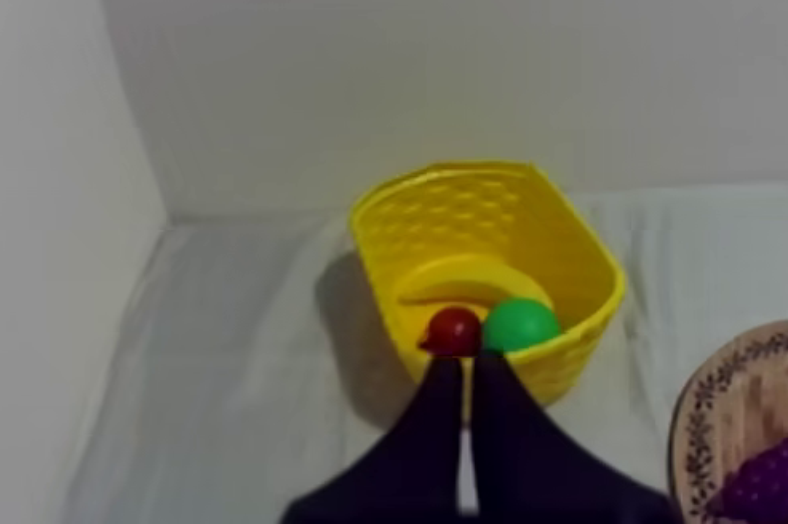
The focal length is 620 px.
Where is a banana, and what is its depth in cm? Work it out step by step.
Position in the image: (467, 275)
Opposite edges: (404, 277), (536, 282)
Span in pixels = √((536 - 404)² + (282 - 277)²) = 132 px
Physical span ≈ 13.2 cm
Distance from the camera = focal length · physical span / span in pixels = 620 · 13.2 / 132 = 62.0 cm
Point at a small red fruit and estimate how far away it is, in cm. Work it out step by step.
Position in the image: (453, 331)
Opposite edges: (425, 332), (480, 332)
Span in pixels = 480 - 425 = 55 px
Physical span ≈ 4.8 cm
Distance from the camera = focal length · physical span / span in pixels = 620 · 4.8 / 55 = 54.1 cm
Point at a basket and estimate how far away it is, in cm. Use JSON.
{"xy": [459, 219], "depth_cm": 62.9}
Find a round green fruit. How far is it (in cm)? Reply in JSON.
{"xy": [521, 325], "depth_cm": 47.9}
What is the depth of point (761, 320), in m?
0.549
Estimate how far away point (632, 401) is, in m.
0.499
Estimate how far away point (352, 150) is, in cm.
68.8
